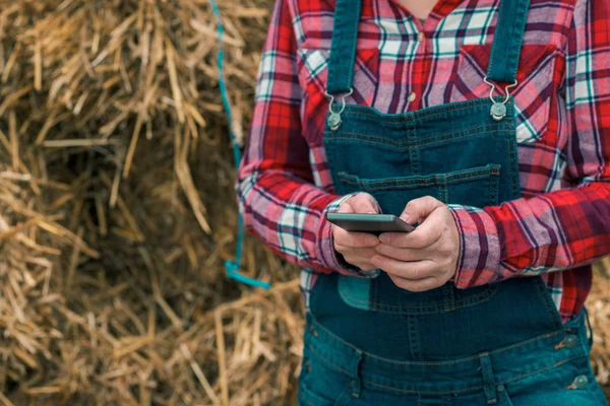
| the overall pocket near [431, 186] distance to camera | 4.5 feet |
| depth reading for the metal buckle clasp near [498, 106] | 4.4 feet |
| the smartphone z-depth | 3.9 feet |
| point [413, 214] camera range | 4.2 feet |
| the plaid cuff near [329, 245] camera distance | 4.5 feet |
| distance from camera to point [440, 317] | 4.5 feet |
